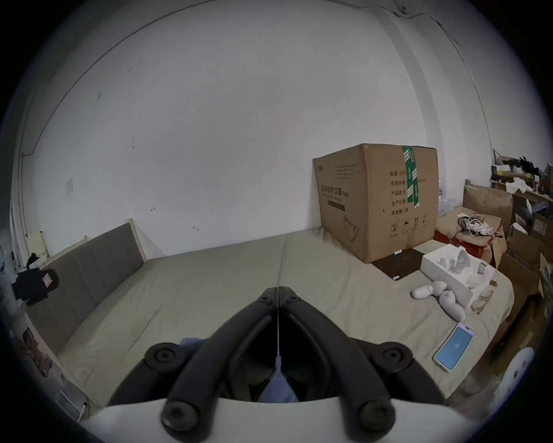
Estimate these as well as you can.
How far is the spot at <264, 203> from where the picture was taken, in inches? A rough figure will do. 44 in
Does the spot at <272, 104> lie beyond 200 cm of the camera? No
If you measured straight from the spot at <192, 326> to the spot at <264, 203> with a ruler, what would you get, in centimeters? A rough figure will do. 87 cm
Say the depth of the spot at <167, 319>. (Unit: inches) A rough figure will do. 18 in
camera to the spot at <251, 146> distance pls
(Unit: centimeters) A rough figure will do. 102 cm
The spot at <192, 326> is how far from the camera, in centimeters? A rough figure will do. 43 cm
